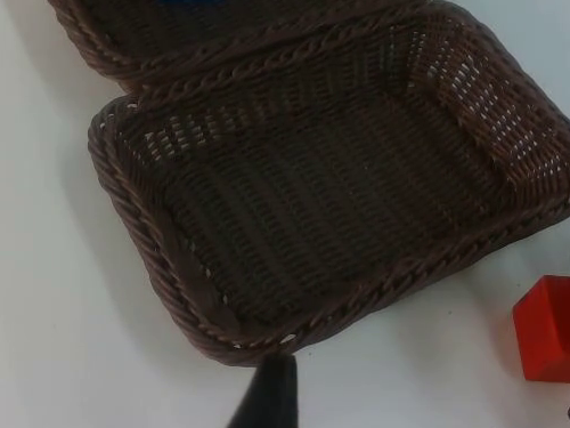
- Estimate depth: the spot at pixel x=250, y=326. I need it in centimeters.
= 41.5
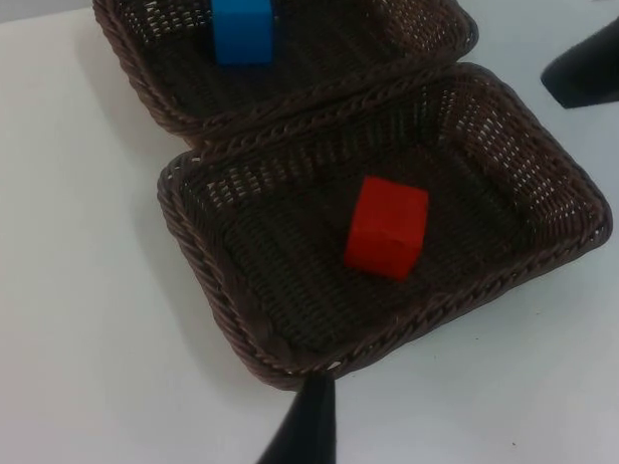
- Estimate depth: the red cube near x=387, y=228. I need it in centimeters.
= 42.2
